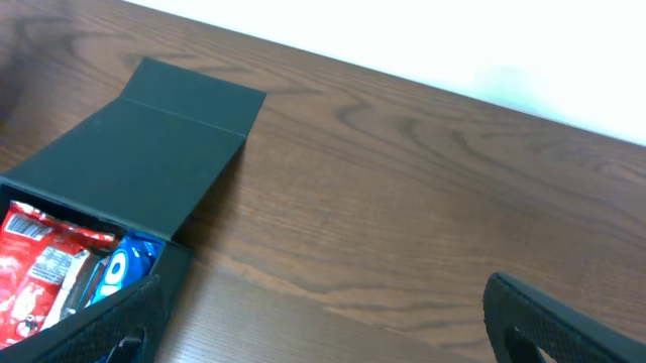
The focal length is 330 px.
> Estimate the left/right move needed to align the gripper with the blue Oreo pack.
Left by 18.6cm
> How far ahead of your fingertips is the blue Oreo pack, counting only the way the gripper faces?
18.9cm
